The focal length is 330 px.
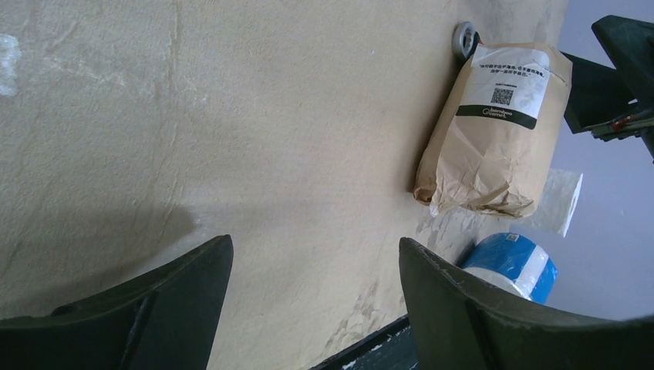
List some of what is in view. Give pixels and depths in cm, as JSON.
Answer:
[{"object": "brown paper roll", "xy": [493, 139], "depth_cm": 26.2}]

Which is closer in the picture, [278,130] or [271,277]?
[278,130]

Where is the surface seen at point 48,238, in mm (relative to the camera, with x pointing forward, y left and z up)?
(116, 99, -18)

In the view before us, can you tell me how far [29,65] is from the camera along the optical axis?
102 millimetres

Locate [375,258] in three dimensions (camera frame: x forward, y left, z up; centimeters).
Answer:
(29.6, -4.0, -6.4)

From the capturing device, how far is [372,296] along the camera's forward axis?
1.009 feet

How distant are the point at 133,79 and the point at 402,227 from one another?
0.26 meters

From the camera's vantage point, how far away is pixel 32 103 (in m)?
0.10

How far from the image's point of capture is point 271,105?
17.4 centimetres

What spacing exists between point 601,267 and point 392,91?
0.65 metres

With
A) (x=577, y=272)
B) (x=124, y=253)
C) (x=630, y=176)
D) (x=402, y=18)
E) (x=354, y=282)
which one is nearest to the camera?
(x=124, y=253)

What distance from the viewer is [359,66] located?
21.9 centimetres

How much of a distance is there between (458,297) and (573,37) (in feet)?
2.71

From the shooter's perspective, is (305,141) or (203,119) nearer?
(203,119)

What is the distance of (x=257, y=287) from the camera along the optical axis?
196mm

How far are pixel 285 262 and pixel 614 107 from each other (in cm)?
34.8

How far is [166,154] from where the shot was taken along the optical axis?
140 millimetres

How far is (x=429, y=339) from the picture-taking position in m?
0.10
